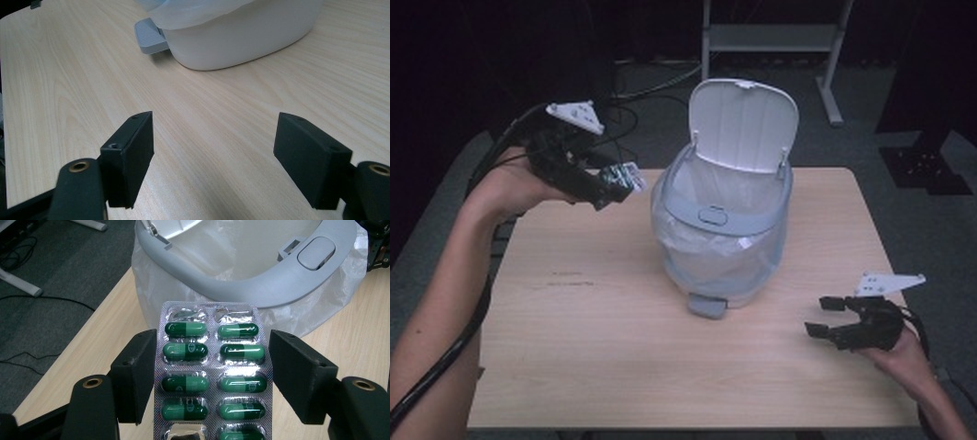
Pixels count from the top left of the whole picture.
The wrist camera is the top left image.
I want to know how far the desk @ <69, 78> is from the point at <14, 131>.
~86 mm

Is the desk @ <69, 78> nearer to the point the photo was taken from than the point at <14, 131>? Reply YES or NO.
NO

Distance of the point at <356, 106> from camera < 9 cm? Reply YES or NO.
NO

